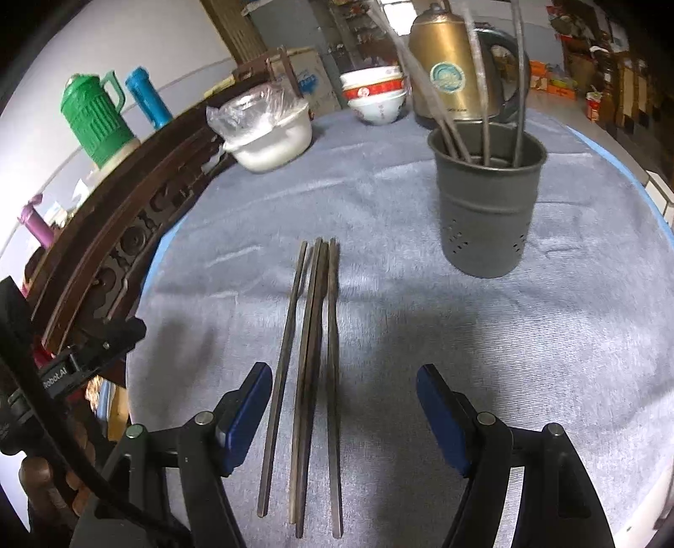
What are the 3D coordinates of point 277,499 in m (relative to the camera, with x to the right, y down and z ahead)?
(-0.046, 0.147, 0.142)

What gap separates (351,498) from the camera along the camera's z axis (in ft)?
0.433

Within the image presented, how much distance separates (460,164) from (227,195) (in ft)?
1.489

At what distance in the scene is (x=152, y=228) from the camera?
437 millimetres

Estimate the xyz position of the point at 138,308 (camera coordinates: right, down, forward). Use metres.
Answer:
(-0.345, 0.020, 0.344)

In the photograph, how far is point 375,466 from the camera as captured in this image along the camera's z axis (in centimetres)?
14.1

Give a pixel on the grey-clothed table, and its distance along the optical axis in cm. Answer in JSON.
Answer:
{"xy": [527, 358], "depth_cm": 14.3}

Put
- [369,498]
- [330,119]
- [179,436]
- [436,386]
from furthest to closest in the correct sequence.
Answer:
[330,119] > [369,498] > [436,386] > [179,436]

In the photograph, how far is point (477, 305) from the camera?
17.7 cm

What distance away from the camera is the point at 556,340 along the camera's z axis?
5.47 inches

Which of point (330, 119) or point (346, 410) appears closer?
point (346, 410)

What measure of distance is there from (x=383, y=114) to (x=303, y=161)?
0.176 m

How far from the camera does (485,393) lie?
14.3 centimetres

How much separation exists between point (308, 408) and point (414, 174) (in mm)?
286

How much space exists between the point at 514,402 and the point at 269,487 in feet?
0.599

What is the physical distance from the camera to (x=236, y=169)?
1.713ft

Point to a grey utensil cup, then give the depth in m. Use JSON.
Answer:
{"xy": [489, 201], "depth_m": 0.129}

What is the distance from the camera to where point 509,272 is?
0.589 feet

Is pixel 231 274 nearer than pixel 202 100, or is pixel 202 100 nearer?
pixel 231 274
